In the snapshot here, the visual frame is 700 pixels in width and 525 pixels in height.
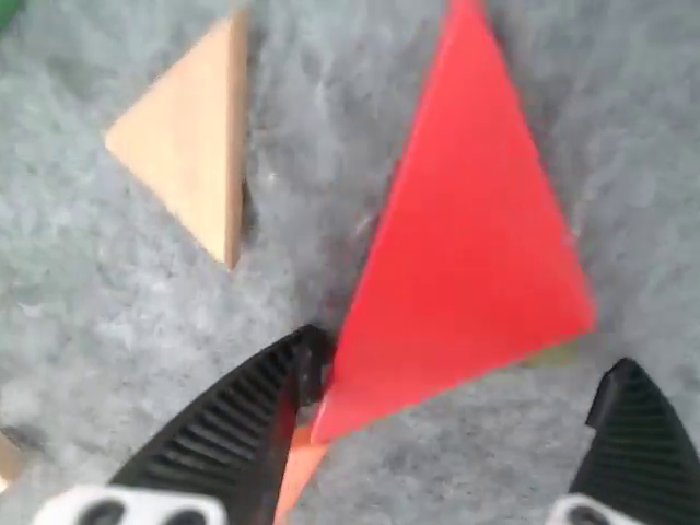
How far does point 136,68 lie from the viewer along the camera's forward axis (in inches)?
3.68

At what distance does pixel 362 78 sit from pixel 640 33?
50mm

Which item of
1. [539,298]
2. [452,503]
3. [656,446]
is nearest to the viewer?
[656,446]

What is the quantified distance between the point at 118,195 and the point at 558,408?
114mm

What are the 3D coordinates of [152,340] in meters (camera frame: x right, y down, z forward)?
(-0.046, 0.020, 0.118)

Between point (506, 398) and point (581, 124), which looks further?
point (506, 398)

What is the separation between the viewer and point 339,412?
0.121 m

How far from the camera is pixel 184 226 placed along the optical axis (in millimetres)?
106

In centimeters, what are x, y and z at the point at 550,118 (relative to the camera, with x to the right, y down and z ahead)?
(3.9, -2.7, 9.6)

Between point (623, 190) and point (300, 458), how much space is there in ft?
0.332

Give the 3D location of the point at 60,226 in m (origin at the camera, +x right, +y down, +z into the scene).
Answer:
(-0.061, -0.007, 0.107)

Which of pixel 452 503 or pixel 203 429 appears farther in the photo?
pixel 452 503

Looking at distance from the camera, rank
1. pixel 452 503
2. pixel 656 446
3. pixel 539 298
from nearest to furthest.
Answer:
pixel 656 446 < pixel 539 298 < pixel 452 503

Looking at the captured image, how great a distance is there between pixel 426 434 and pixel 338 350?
3.6 centimetres

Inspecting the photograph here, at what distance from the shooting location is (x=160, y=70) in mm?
93

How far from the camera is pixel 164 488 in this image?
7.9cm

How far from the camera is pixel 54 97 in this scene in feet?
0.315

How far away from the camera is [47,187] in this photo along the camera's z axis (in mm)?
103

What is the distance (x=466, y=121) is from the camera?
9.5cm

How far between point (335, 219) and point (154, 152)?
3.8 centimetres

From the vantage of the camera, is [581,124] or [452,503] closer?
[581,124]

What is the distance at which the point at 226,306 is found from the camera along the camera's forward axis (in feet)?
0.373

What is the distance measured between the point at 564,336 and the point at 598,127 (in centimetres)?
4.7
